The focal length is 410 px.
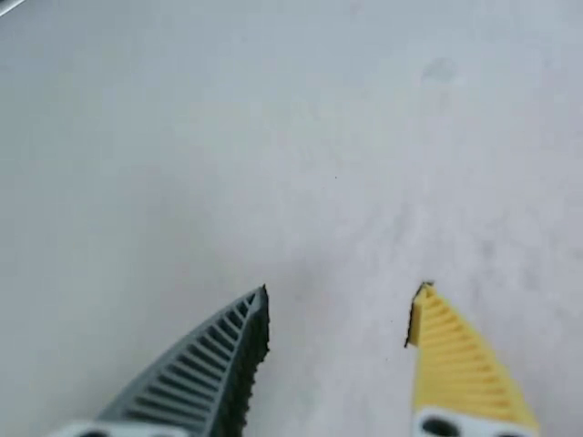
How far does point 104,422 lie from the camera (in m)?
0.074

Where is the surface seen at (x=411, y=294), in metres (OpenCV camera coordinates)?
(0.056, 0.035, 0.192)

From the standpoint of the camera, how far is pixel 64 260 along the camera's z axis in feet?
0.713

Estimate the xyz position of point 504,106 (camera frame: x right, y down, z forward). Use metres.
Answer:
(0.126, -0.067, 0.244)

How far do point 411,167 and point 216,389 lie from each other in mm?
176

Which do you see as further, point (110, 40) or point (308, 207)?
point (110, 40)

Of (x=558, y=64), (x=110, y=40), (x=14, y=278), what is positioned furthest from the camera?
(x=110, y=40)

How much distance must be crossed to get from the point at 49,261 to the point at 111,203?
0.044 m

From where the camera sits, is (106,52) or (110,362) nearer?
(110,362)

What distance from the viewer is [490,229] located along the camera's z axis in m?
0.206

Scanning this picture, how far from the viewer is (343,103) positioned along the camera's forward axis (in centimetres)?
25.8

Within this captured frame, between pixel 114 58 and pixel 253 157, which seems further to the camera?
pixel 114 58

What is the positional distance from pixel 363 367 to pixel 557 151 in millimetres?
160

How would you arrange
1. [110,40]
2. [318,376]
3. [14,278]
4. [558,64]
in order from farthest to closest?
1. [110,40]
2. [558,64]
3. [14,278]
4. [318,376]

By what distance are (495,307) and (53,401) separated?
0.659ft

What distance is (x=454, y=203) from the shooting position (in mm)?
215

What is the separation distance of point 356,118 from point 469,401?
0.639 ft

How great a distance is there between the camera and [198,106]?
0.267 metres

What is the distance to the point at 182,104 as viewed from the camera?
0.270 metres

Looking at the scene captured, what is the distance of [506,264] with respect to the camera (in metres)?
0.195

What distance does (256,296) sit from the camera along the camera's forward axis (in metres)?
0.121

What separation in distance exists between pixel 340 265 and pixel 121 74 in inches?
8.27

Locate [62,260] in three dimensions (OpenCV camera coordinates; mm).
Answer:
(-121, 21, 217)
